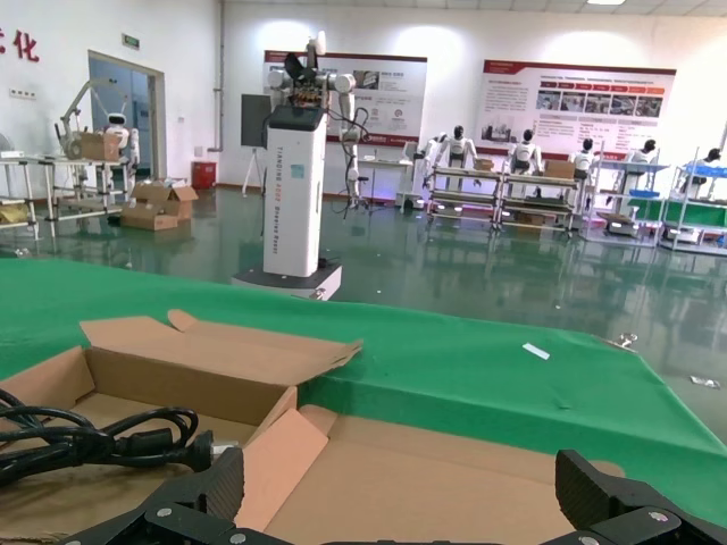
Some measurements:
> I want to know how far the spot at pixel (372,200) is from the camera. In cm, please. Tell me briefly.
That's 647 centimetres.
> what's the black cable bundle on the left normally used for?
Cables like that normally carry power or signals between pieces of equipment.
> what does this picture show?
A gripper's view of open cardboard boxes on a green-covered table, with a robotics workshop and several robots behind it.
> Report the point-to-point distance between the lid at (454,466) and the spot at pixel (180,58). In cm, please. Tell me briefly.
Best guess: 708 centimetres.
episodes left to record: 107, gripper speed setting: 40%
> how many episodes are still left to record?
107 episodes
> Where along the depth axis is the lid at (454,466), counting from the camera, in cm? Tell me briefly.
About 41 centimetres from the camera.
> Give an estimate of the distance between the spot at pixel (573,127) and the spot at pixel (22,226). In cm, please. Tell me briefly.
Just about 654 centimetres.
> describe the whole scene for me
Black gripper fingers are at the bottom edge, over open cardboard boxes on a green cloth, with black cables in the left one. Behind the table is a large room with a shiny green floor, a tall white robot on a wheeled base and several humanoid robots near shelves and benches. Posters with red header bands hang on the white walls.
